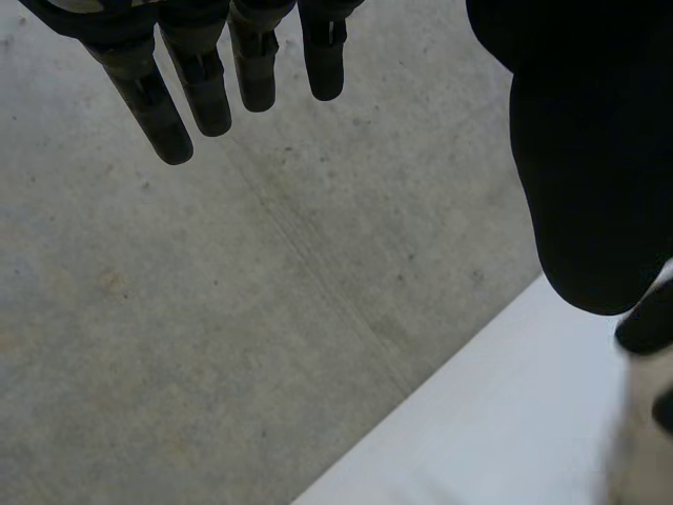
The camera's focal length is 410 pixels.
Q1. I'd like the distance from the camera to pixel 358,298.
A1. 64.9 centimetres

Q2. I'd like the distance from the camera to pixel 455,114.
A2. 73.7 centimetres

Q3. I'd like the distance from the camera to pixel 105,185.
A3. 59.0 centimetres

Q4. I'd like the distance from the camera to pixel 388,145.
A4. 69.9 centimetres

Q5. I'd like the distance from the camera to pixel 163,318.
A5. 58.2 centimetres

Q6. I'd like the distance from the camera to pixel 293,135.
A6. 66.5 centimetres

